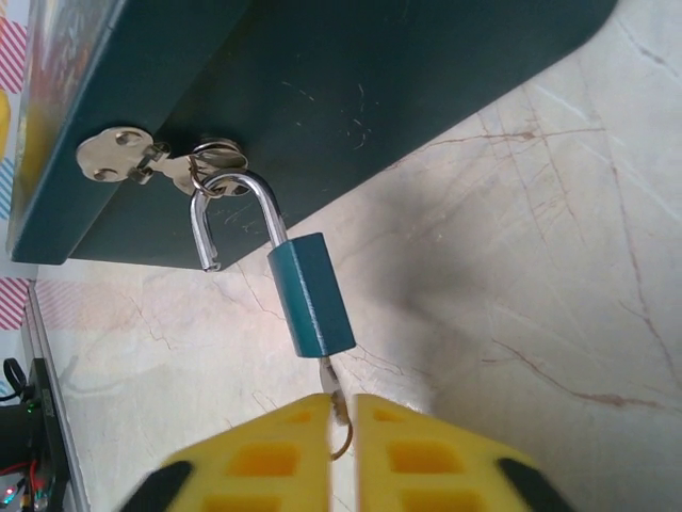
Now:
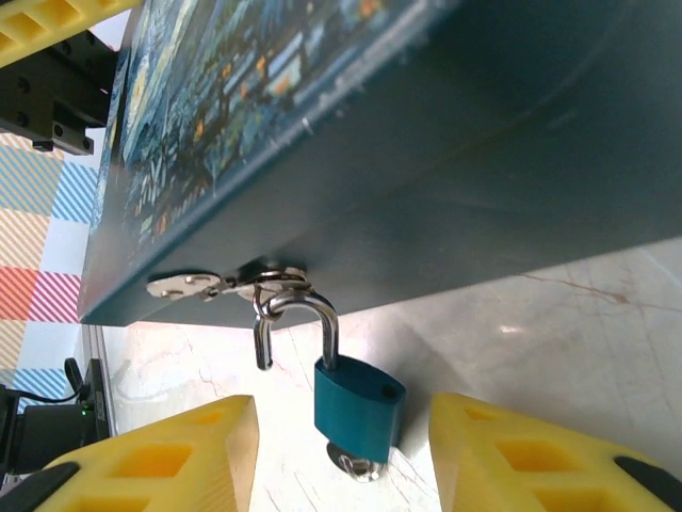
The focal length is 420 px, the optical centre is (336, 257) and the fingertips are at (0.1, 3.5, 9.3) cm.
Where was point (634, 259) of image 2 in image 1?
[535, 97]
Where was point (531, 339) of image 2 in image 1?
[458, 194]
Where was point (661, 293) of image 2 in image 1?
[560, 121]
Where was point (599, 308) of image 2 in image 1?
[511, 150]
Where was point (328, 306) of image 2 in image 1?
[265, 183]
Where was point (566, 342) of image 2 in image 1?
[486, 188]
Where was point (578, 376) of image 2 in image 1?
[498, 213]
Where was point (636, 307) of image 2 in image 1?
[541, 139]
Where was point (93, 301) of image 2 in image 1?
[26, 207]
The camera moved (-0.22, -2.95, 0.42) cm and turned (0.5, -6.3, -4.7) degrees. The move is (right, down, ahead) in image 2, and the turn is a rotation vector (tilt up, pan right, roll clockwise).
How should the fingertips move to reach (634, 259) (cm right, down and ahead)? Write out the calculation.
Same point in image 1: (535, 97)
Lens distortion: small
Corrected for the turn = (535, 97) rotated by (-0.5, 6.3, 4.7) degrees = (608, 111)
Disparity in y = 111 - 259 = -148 px
Pixels from centre = 111 - 257 = -146 px
Depth = (focal length · move down - pixels from centre · move ahead) / disparity = (420 · (-2.95) - (-146) · 0.42) / (-148) = (-1239 - (-61.32)) / (-148) = -1177.68 / (-148) = 8.0 cm
Right of the camera = (x - centre x) · depth / focal length = (634 - 336) · 8.0 / 420 = 5.7 cm
Down from the camera = (y - centre y) · depth / focal length = (259 - 257) · 8.0 / 420 = 0.0 cm
Offset = (right, down, depth) - fingertips = (5.7, 0.0, 8.0) - (0.1, 3.5, 9.3) = (5.6, -3.5, -1.3) cm
Between the fingers? no
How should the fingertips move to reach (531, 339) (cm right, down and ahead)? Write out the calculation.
Same point in image 1: (458, 194)
Lens distortion: small
Corrected for the turn = (458, 194) rotated by (-0.5, 6.3, 4.7) degrees = (515, 208)
Disparity in y = 208 - 339 = -131 px
Pixels from centre = 208 - 257 = -49 px
Depth = (focal length · move down - pixels from centre · move ahead) / disparity = (420 · (-2.95) - (-49) · 0.42) / (-131) = (-1239 - (-20.58)) / (-131) = -1218.42 / (-131) = 9.3 cm
Right of the camera = (x - centre x) · depth / focal length = (531 - 336) · 9.3 / 420 = 4.3 cm
Down from the camera = (y - centre y) · depth / focal length = (339 - 257) · 9.3 / 420 = 1.8 cm
Offset = (right, down, depth) - fingertips = (4.3, 1.8, 9.3) - (0.1, 3.5, 9.3) = (4.2, -1.7, 0.0) cm
Between the fingers? maybe
